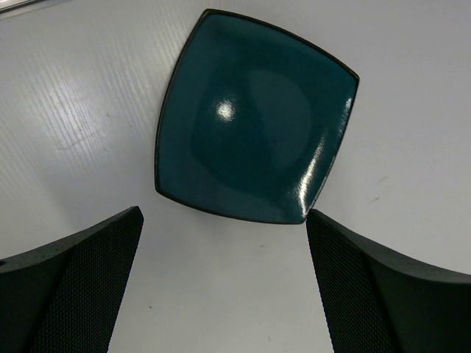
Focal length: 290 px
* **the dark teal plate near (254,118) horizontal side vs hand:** Right
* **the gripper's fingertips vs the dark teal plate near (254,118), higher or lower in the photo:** Lower
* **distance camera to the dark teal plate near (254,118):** 28 centimeters
